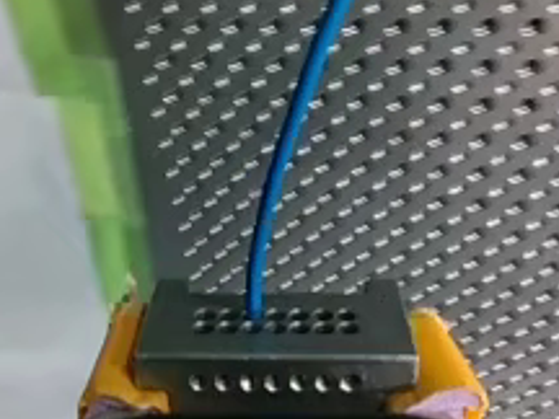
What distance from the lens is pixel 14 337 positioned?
0.599 metres

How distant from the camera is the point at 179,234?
48.0 centimetres

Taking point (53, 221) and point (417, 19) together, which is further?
point (53, 221)

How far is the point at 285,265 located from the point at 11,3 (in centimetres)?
21.3

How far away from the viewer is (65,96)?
435 millimetres

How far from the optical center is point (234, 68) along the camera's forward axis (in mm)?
401

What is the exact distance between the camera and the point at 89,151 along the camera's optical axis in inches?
17.94

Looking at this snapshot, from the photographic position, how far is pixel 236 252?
47.8cm

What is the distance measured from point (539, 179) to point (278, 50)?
148 mm

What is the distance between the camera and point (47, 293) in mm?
551

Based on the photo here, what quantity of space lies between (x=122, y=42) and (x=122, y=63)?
0.012 meters

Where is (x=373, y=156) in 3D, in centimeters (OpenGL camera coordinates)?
(5.0, 2.8, -41.4)

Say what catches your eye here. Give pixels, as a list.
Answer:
- grey connector (275, 327)
- blue cable (306, 91)

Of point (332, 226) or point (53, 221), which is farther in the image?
point (53, 221)

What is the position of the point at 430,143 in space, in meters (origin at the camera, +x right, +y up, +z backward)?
(0.078, 0.034, -0.402)

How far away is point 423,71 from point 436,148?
0.146 ft

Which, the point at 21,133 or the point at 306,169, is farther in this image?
the point at 21,133

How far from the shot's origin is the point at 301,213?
0.448m
